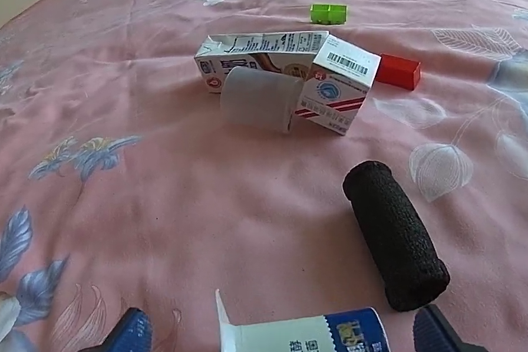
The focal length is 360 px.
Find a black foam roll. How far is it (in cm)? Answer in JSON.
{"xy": [395, 236], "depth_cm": 17.5}
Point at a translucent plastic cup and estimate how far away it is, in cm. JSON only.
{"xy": [261, 98], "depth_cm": 27.3}
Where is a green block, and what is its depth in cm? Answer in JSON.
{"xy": [329, 13], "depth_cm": 37.9}
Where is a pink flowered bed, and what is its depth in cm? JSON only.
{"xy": [105, 177], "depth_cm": 27.3}
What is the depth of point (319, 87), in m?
0.244
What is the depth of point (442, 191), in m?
0.218
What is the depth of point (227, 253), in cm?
21.4
